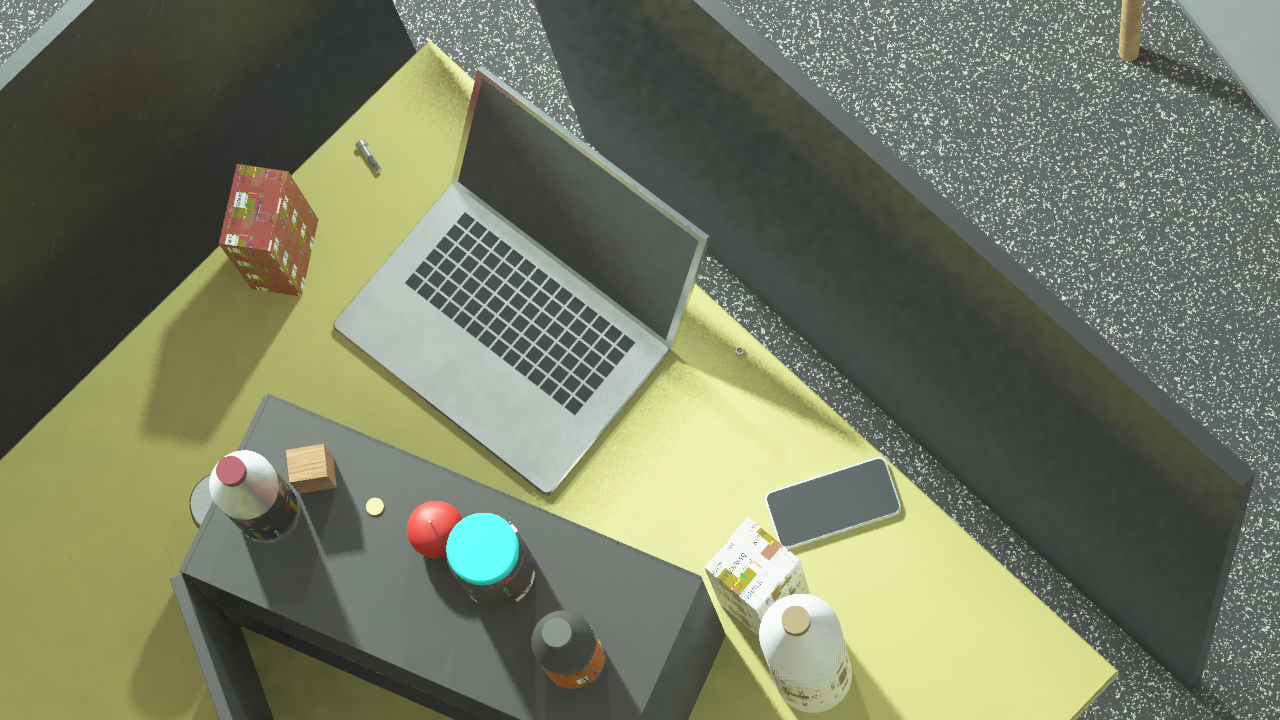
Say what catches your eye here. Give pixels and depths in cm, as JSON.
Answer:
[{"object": "box", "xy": [268, 230], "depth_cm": 393.8}, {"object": "phone", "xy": [833, 503], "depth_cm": 395.5}]

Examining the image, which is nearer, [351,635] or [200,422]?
[351,635]

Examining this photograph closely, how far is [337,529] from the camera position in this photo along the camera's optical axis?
370.7cm

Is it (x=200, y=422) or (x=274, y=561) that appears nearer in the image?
(x=274, y=561)

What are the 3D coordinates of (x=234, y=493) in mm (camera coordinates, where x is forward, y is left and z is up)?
(3564, 418, -138)

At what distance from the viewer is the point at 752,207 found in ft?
14.14

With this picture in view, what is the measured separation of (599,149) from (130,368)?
0.97 m

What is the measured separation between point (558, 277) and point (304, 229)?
304 mm

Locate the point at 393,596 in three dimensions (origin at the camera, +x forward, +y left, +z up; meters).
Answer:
(3.681, 0.262, -0.252)

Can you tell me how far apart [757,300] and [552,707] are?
4.131ft

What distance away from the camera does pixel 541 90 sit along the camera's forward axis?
4.90 metres

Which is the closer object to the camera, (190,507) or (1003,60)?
(190,507)

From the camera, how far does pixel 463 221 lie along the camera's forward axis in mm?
4092

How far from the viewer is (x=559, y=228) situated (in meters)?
4.02

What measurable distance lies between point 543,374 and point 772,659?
0.53 m

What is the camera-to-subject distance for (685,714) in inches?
152.83

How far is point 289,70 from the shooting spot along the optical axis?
13.621 ft

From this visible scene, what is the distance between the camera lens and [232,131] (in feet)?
13.62
